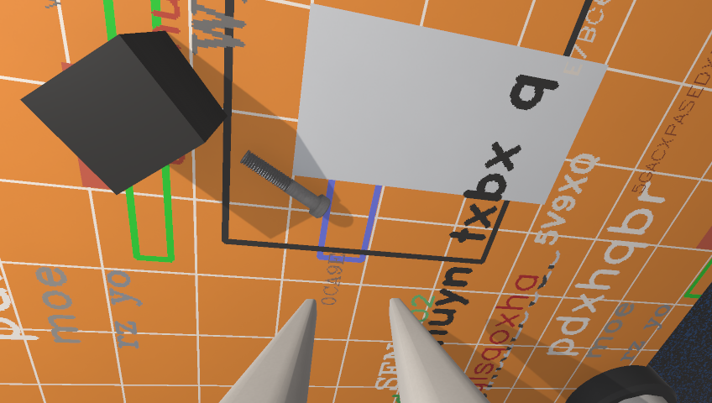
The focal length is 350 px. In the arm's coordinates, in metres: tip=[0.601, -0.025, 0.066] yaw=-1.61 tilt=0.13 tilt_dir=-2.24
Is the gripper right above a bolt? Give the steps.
Bolt: at (287, 185)
Going straight down, the gripper lands at: (342, 240)
Error right in the image ≈ -0.029 m
Error up in the image ≈ 0.042 m
Image right, in the arm's axes = (cos(yaw), sin(yaw)) = (cos(-1.61), sin(-1.61)) = (-0.039, -0.999)
Image up, in the arm's axes = (-sin(yaw), cos(yaw)) = (0.999, -0.039)
Move = error right * image right + error up * image up = -0.029 * (-0.039, -0.999) + 0.042 * (0.999, -0.039) = (0.043, 0.027) m
Target = tip + move = (0.601, -0.025) + (0.043, 0.027) = (0.644, 0.002) m
Distance to move = sqrt(0.043^2 + 0.027^2) = 0.051 m
Lined up (within 0.02 m)? 0.051 >= 0.02, so no
